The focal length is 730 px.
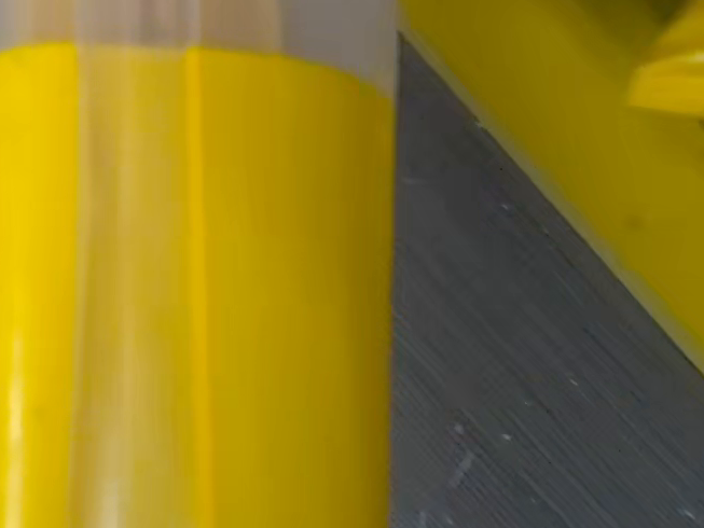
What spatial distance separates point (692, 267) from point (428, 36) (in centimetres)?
15.5

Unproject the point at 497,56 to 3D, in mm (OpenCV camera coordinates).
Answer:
(66, -94, 366)

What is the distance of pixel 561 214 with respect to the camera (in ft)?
1.249

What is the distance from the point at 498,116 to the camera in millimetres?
363

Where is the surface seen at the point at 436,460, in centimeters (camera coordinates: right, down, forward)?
(3.1, 7.7, 34.3)

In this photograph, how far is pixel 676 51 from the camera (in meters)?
0.206

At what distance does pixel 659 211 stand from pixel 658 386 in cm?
7.5

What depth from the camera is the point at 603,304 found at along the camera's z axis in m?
0.382

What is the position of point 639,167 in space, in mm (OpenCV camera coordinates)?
(128, -46, 384)

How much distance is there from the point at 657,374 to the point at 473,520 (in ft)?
0.363

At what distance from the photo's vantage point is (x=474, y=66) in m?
0.362

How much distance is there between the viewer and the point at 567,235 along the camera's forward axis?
38.0 cm

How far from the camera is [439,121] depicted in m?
0.364

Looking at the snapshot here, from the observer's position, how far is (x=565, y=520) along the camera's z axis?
0.361 m

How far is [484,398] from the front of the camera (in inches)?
13.97
